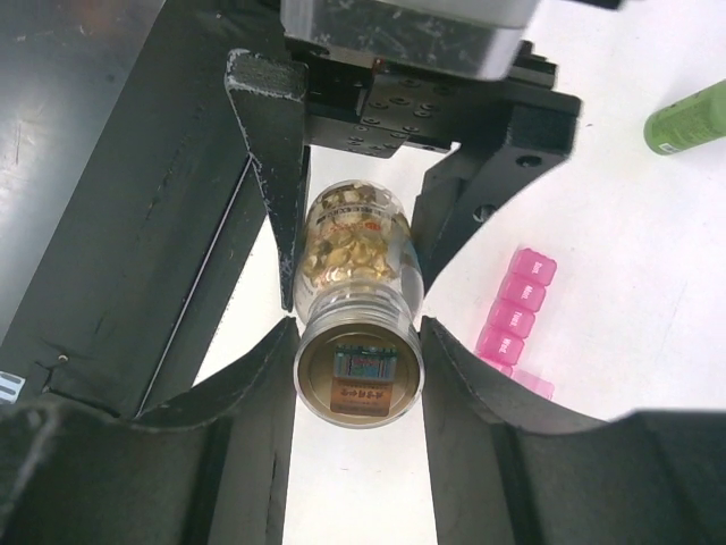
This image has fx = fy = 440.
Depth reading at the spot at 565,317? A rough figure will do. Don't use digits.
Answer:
forty-six centimetres
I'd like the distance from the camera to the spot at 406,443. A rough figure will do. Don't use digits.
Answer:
forty-four centimetres
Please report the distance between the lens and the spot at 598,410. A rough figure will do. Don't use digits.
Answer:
forty-seven centimetres
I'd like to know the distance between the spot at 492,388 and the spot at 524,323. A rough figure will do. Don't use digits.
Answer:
thirty-seven centimetres
